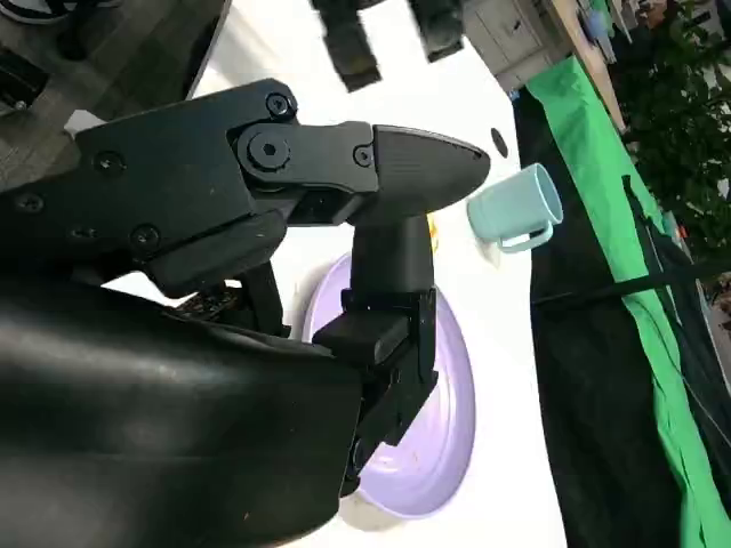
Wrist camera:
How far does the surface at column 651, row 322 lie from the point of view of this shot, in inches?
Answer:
approximately 32in
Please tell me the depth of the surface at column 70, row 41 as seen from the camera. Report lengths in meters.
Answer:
approximately 0.80m
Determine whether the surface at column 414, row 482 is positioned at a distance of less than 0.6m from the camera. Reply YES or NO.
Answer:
YES
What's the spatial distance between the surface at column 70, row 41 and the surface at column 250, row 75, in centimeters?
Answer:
approximately 72cm
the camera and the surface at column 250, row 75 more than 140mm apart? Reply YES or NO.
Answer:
YES
